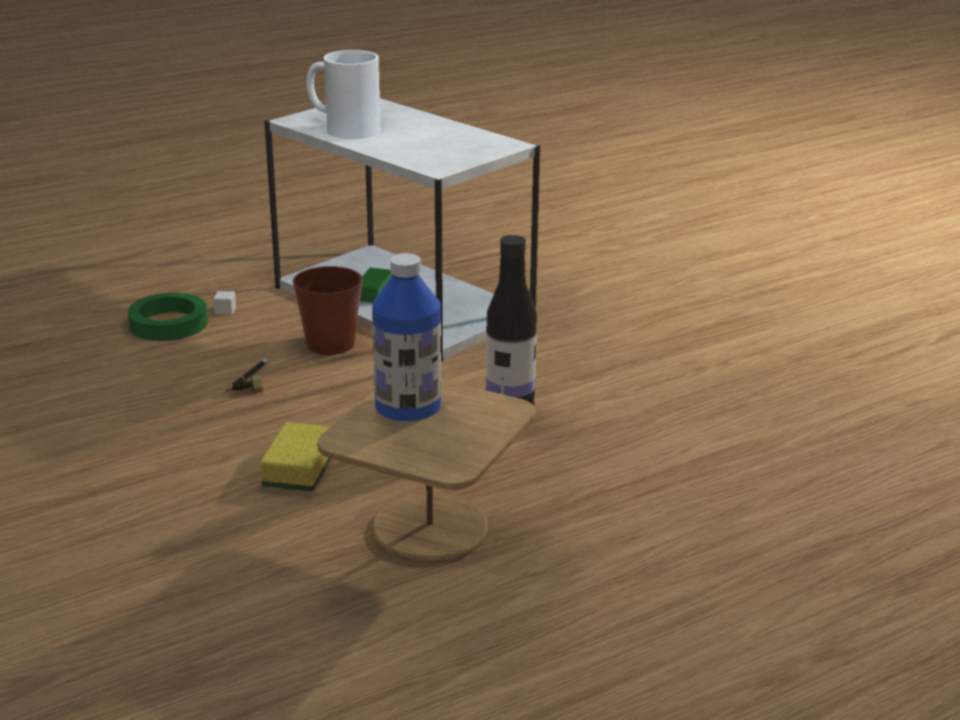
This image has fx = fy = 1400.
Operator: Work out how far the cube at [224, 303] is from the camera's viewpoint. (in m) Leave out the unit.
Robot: 1.96
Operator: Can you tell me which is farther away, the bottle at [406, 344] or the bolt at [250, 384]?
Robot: bolt
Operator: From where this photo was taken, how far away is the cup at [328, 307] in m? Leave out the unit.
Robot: 1.81
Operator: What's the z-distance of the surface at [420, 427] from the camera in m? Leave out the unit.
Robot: 1.43
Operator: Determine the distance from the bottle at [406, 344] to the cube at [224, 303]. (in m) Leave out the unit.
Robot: 0.63
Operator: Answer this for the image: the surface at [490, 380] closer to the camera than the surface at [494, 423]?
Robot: No.
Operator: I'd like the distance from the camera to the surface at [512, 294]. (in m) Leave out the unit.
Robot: 1.62
